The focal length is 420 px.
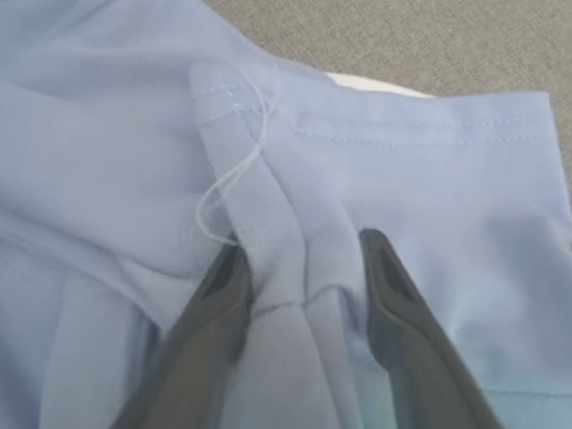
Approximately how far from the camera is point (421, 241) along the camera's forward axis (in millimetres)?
147

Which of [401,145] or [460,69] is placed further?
[460,69]

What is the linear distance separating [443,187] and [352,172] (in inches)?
1.44

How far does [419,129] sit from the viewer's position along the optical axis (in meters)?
0.164

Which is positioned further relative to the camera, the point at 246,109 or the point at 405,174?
the point at 405,174

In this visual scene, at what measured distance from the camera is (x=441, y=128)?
0.165 m

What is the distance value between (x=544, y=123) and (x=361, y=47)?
0.083 metres

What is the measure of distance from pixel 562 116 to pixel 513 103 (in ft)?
0.110

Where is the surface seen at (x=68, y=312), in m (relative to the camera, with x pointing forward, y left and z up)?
(0.122, 0.062, -0.028)

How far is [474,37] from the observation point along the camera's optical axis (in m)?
0.191

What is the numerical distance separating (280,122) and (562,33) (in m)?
0.165

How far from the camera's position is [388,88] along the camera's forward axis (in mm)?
176

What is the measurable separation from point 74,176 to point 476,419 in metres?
0.121

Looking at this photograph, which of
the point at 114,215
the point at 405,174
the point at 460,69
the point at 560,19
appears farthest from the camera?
the point at 560,19

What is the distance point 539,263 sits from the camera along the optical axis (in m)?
0.146

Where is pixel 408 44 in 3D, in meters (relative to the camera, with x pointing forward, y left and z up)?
(0.185, -0.055, 0.076)

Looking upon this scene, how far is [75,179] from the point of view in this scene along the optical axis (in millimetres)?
128

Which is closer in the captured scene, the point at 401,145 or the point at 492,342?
the point at 492,342

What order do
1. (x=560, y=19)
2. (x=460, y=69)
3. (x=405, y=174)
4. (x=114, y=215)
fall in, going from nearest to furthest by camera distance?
(x=114, y=215)
(x=405, y=174)
(x=460, y=69)
(x=560, y=19)

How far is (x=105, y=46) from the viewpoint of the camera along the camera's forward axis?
0.148 m

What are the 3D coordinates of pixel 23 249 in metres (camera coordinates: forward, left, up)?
(0.130, 0.080, -0.011)

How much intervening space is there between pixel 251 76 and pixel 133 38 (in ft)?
0.152

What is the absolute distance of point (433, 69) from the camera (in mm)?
182
